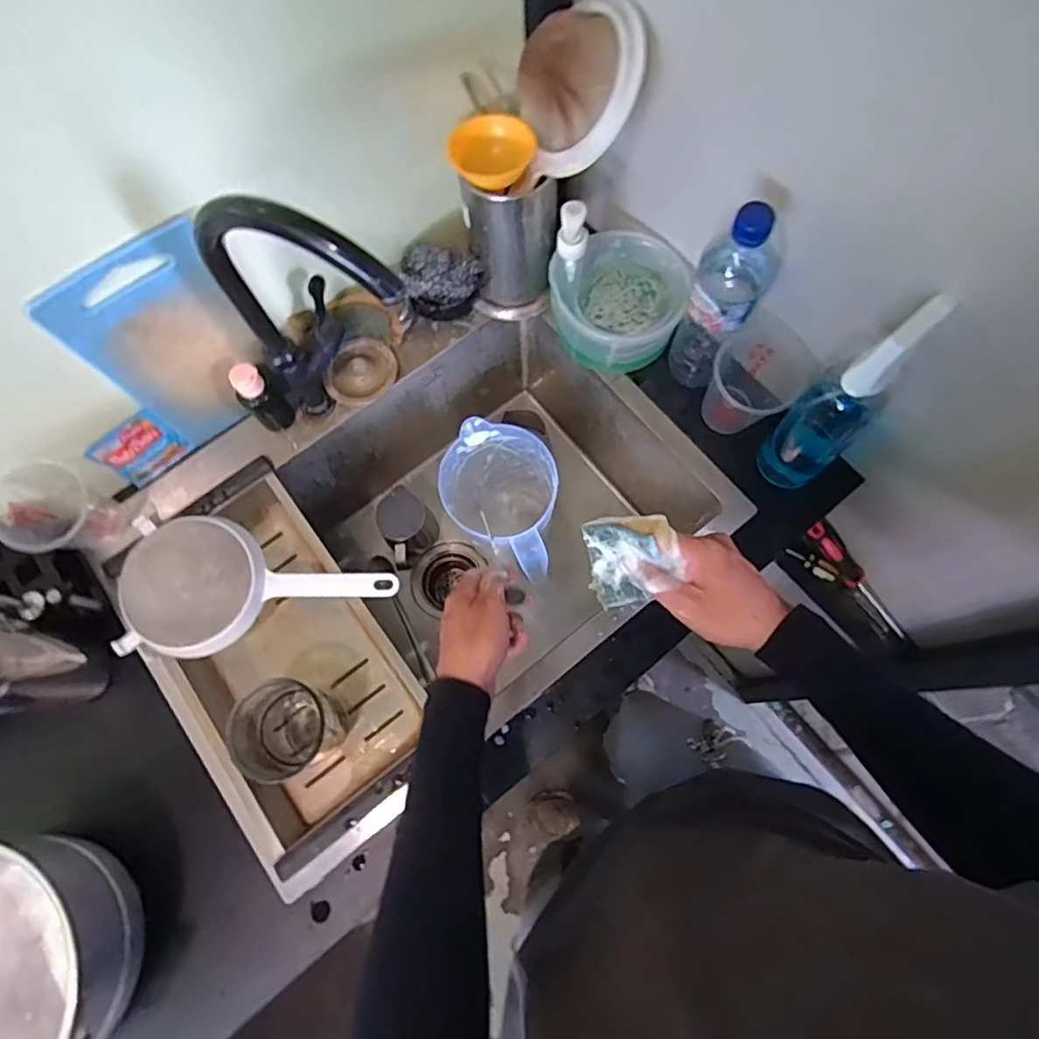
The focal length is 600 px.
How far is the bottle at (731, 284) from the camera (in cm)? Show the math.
Opposite edges: (774, 210), (671, 371)
Physical size ≈ 18.9 cm
Size in pixels = √((774 − 671)² + (371 − 210)²) = 191 px
Depth = focal length × physical size / size in pixels = 600 × 18.9 / 191 = 59.4 cm
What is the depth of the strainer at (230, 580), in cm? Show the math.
Opposite edges: (116, 578), (397, 593)
Physical size ≈ 28.4 cm
Size in pixels = √((397 − 116)² + (593 − 578)²) = 281 px
Depth = focal length × physical size / size in pixels = 600 × 28.4 / 281 = 60.6 cm
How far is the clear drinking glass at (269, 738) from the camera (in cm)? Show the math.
Opposite edges: (274, 679), (274, 785)
Physical size ≈ 10.4 cm
Size in pixels = 785 − 679 = 106 px
Depth = focal length × physical size / size in pixels = 600 × 10.4 / 106 = 58.9 cm
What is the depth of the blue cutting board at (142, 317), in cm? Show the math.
Opposite edges: (104, 253), (209, 441)
Physical size ≈ 20.9 cm
Size in pixels = √((209 − 104)² + (441 − 253)²) = 215 px
Depth = focal length × physical size / size in pixels = 600 × 20.9 / 215 = 58.3 cm
